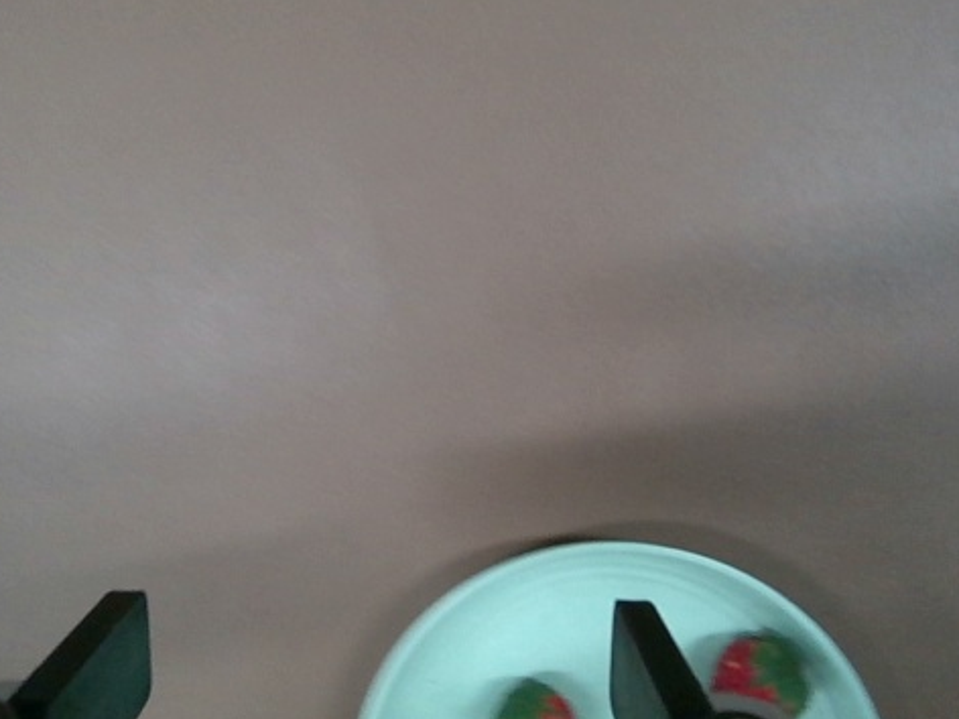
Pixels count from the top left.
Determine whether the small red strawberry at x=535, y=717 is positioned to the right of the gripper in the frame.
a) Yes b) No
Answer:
a
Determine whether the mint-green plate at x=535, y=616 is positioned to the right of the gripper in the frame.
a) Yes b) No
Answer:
a
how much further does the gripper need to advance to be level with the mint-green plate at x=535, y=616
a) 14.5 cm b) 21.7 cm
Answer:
a
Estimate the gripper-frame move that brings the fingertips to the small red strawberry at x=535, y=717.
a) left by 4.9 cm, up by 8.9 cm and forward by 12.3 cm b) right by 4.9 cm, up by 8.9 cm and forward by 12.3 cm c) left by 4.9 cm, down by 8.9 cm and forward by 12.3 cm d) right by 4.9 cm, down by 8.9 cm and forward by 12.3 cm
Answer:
d
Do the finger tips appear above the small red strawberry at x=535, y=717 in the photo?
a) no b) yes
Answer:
b
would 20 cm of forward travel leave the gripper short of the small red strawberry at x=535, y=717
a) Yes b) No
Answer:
b
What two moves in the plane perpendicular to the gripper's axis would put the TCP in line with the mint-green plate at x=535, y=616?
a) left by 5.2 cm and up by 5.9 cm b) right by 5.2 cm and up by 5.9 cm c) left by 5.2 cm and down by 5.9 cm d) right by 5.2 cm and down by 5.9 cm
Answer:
d
